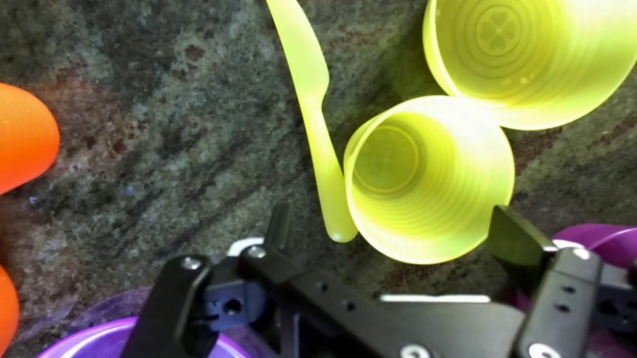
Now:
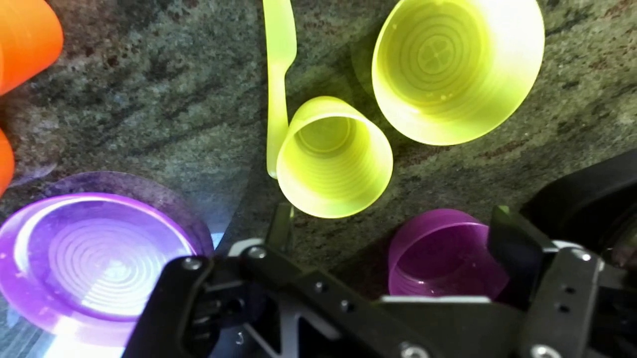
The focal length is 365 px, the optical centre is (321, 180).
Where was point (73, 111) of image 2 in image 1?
[81, 220]
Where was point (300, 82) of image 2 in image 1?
[342, 111]
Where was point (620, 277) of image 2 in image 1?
on the gripper
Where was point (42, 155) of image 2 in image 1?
[51, 286]
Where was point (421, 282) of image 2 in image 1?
hidden
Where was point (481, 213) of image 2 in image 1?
[624, 220]
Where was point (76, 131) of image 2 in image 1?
[88, 244]
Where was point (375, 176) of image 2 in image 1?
[484, 189]
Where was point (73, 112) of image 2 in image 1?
[82, 221]
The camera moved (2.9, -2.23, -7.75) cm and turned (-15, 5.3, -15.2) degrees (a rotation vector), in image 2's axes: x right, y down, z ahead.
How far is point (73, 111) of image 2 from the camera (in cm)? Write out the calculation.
Match in image 1: (81, 220)
Lens distortion: small
With the camera's turn undone = (81, 220) rotated by (15, -5.3, 15.2) degrees = (32, 48)
Disparity in y = 48 - 111 = -63 px
Pixels from centre = 48 - 180 = -132 px
Depth = (focal length * move down - pixels from centre * move ahead) / disparity = (365 * (-2.23) - (-132) * (-7.75)) / (-63) = (-813.95 - 1023) / (-63) = -1836.95 / (-63) = 29.2 cm
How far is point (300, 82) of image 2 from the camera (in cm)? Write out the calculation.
Match in image 1: (342, 111)
Lens distortion: small
With the camera's turn undone = (342, 111) rotated by (15, -5.3, 15.2) degrees = (341, 10)
Disparity in y = 10 - 82 = -72 px
Pixels from centre = 10 - 180 = -170 px
Depth = (focal length * move down - pixels from centre * move ahead) / disparity = (365 * (-2.23) - (-170) * (-7.75)) / (-72) = (-813.95 - 1317.5) / (-72) = -2131.45 / (-72) = 29.6 cm
